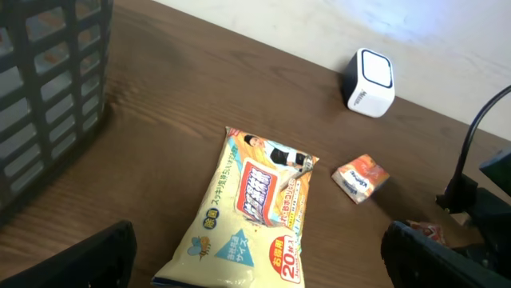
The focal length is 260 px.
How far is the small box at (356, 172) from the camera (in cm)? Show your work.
Real span ≈ 5.1 cm
Opposite edges: (347, 163), (374, 190)
Apparent span = √((374 − 347)² + (190 − 163)²) = 38 px
Distance = focal length × real span ÷ apparent span = 260 × 5.1 ÷ 38 = 34.9 cm
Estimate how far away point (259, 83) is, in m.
0.477
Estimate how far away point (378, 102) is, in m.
0.504
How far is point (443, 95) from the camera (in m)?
0.661
